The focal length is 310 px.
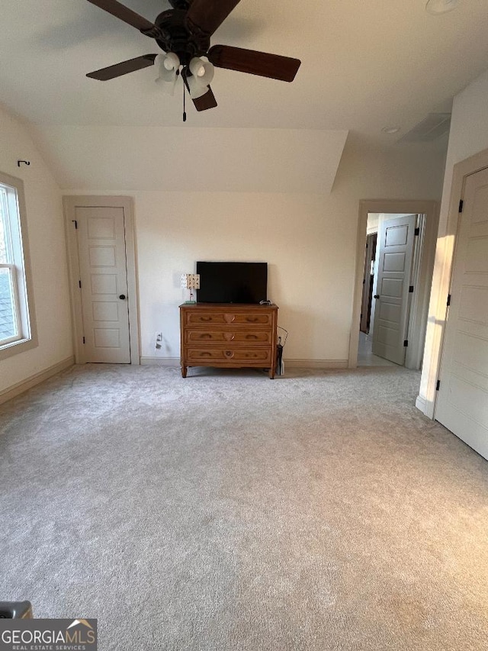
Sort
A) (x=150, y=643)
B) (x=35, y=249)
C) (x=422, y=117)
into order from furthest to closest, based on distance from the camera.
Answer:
1. (x=35, y=249)
2. (x=422, y=117)
3. (x=150, y=643)

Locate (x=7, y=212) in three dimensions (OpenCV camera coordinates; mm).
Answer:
(-2527, -1205, 3322)

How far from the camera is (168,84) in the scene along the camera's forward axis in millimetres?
1823

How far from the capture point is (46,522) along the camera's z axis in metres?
1.67

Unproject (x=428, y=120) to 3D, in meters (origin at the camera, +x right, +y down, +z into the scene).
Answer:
(1.88, -2.10, 3.18)

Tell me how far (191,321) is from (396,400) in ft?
8.17

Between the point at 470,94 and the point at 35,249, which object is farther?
the point at 35,249

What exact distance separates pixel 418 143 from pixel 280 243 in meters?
2.08

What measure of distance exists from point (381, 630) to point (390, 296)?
4.28 meters

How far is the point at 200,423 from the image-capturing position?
2.77 m

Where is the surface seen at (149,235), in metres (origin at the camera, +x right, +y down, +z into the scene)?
(-1.29, -1.23, 4.25)

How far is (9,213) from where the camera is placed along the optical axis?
334 cm

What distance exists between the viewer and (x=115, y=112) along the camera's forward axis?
10.1 ft

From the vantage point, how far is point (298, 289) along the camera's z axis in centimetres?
434

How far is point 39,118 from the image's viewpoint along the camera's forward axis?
10.7ft

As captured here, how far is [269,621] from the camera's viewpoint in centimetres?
121

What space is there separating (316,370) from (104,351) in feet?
10.1

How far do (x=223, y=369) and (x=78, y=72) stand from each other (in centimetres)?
333

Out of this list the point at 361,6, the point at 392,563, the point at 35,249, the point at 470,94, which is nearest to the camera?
the point at 392,563

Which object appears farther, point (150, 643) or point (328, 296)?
point (328, 296)

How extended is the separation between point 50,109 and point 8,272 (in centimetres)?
171

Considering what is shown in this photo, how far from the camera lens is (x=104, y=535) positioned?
1.59 metres
